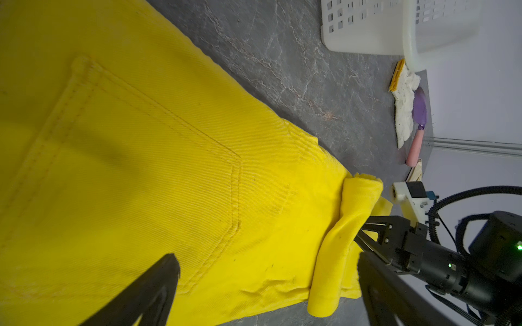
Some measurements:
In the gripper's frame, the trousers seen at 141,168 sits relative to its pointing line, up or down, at 3 cm up.
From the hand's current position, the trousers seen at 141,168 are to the left.
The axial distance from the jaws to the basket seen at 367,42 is 15 cm.
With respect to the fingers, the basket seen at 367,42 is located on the right.
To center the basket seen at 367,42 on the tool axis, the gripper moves 10 cm right and 10 cm up.
